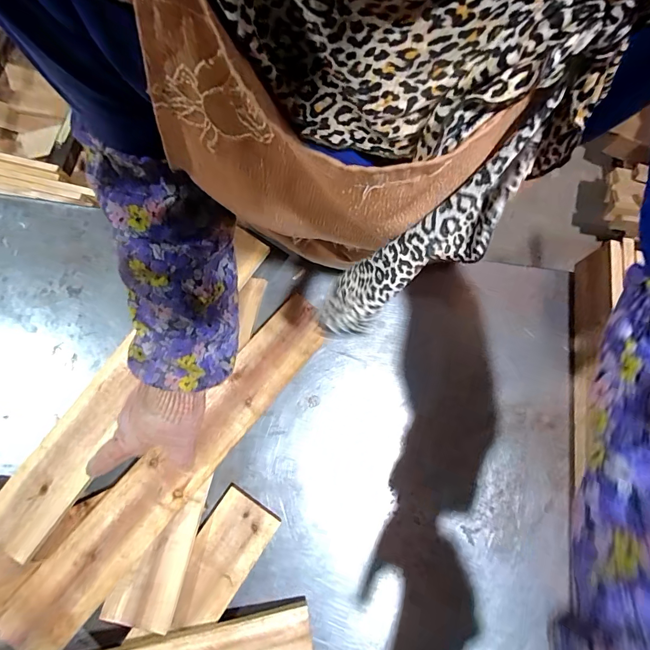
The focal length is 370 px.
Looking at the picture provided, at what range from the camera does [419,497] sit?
1.688 ft

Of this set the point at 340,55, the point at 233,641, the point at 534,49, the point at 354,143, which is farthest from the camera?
the point at 233,641

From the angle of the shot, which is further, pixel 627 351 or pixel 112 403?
pixel 112 403

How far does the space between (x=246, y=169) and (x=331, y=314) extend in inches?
4.32

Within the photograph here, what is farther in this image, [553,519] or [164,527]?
[553,519]

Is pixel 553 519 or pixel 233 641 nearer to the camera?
pixel 233 641

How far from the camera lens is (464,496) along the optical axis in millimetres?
497

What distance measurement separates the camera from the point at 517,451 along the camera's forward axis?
517mm

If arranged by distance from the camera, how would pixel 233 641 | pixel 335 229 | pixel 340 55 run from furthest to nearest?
pixel 233 641
pixel 335 229
pixel 340 55

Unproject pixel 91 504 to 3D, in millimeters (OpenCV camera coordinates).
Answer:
(-293, 225, 472)

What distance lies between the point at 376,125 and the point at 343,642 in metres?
0.561

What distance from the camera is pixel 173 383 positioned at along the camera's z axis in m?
0.383

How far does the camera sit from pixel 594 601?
214 millimetres

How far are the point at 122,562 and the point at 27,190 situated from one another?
0.720 meters

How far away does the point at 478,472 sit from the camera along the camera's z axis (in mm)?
513

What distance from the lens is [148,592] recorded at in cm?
43.8

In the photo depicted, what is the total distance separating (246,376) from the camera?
0.502m

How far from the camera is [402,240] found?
22.0 centimetres

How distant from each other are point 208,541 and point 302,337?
0.282m

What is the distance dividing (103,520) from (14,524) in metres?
0.108

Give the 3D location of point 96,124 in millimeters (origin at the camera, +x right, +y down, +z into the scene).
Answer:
(-159, -140, 260)

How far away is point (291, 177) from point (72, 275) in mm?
490

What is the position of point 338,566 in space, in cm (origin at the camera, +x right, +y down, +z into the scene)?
(1.7, 31.5, 48.9)
